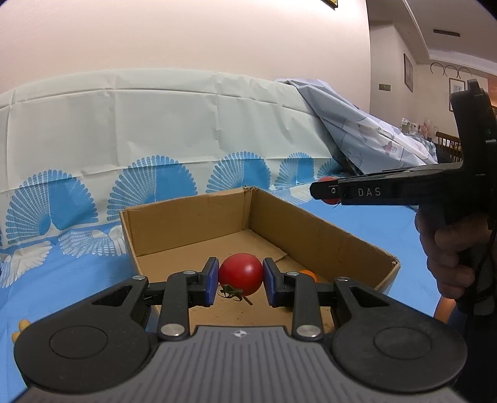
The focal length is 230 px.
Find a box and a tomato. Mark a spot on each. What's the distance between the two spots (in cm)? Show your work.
Box: at (314, 229), depth ≈ 38.3 cm
Tomato: at (241, 273), depth ≈ 14.1 cm
Offset in the image plane ≈ 12.4 cm
Depth offset = 38.3 - 14.1 = 24.2 cm
Total distance = √(offset in the image plane² + depth offset²) = √(12.4² + 24.2²) = 27.2 cm
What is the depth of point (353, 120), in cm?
92.4
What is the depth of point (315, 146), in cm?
100.6
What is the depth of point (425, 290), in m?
0.344
